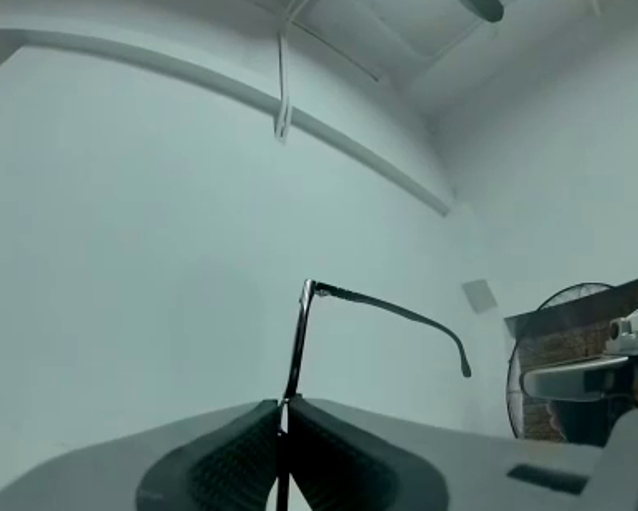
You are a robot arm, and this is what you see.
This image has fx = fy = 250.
From the lens, point [57, 179] is about 38 cm away.
From the look of it, point [270, 157] is 82 cm from the camera.
The photo places point [341, 65] at a depth of 149 cm.
The nearer to the camera, of point [252, 366] and point [205, 126], is point [252, 366].
The Euclidean distance from point [205, 126] to point [270, 157] measures 24 cm.
